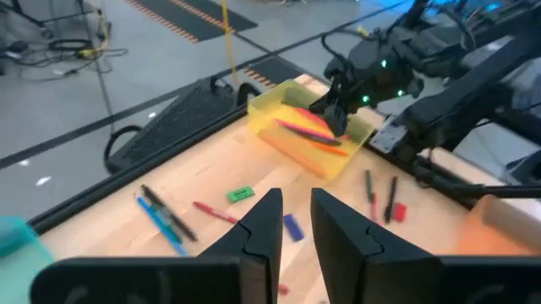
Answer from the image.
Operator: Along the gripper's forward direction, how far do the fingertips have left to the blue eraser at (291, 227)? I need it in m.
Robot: around 0.31 m
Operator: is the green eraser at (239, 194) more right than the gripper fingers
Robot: no
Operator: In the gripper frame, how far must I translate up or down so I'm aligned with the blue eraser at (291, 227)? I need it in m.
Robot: down by 0.23 m
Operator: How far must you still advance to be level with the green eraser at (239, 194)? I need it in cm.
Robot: around 36 cm
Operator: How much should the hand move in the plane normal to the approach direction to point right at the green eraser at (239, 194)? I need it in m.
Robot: left by 0.07 m, down by 0.19 m
